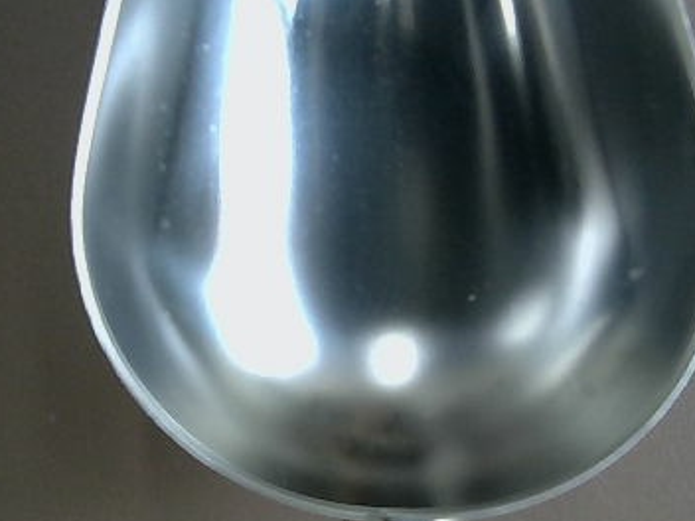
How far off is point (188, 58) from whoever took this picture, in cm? 15.1 centimeters or so.
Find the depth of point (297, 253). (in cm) About 15.0 centimeters.
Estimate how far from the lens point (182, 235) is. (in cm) Approximately 14.5 centimeters.
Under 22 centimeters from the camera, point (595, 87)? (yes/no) yes
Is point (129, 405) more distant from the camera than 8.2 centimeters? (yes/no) yes
